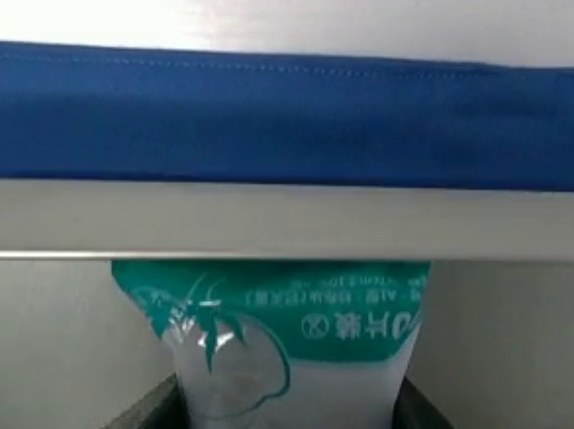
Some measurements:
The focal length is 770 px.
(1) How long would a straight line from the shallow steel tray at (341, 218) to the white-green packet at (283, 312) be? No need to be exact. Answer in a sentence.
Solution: It comes to 25 mm.
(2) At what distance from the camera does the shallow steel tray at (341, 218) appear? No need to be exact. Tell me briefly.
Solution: Roughly 143 mm from the viewpoint.
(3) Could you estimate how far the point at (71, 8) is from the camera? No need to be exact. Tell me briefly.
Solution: Close to 175 mm.
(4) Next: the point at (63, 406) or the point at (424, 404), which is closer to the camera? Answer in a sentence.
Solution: The closer one is the point at (424, 404).
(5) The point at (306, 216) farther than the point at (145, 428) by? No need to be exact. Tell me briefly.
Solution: Roughly 35 mm.
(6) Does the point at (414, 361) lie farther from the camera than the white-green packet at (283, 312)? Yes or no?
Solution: yes
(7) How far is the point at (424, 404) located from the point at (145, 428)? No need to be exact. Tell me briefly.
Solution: Just about 43 mm.
